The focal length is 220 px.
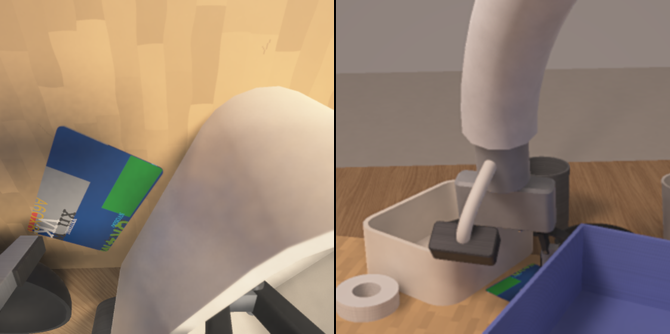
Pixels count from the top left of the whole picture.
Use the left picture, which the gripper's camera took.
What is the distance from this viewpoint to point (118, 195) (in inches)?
4.80

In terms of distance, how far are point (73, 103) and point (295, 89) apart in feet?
0.303

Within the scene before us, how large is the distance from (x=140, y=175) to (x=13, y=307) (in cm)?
17.8

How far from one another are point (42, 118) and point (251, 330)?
23.2 cm

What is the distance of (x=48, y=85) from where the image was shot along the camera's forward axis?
0.085 m

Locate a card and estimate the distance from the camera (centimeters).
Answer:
[89,190], 11.9 centimeters

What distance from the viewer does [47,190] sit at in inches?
4.64

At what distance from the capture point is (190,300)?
2.48 inches

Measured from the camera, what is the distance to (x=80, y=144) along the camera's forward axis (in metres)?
0.101

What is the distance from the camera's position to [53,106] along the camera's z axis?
90 mm

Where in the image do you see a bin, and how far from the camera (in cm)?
(239, 220), 5.4 cm

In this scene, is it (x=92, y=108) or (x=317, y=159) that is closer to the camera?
(x=317, y=159)

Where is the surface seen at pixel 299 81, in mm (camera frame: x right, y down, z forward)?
(54, -34, 87)

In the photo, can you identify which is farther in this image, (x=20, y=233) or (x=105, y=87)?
(x=20, y=233)

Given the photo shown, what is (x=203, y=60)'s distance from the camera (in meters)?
0.081

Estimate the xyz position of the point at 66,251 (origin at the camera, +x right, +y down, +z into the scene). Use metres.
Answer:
(-0.072, 0.060, 0.155)

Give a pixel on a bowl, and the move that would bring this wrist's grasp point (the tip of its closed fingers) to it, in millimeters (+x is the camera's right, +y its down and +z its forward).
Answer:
[37,304], offset (-85, 78, 73)

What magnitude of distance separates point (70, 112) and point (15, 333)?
0.650 ft

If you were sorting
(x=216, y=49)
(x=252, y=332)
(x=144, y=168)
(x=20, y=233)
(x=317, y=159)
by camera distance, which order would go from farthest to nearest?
1. (x=252, y=332)
2. (x=20, y=233)
3. (x=144, y=168)
4. (x=216, y=49)
5. (x=317, y=159)

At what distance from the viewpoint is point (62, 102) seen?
0.090 meters
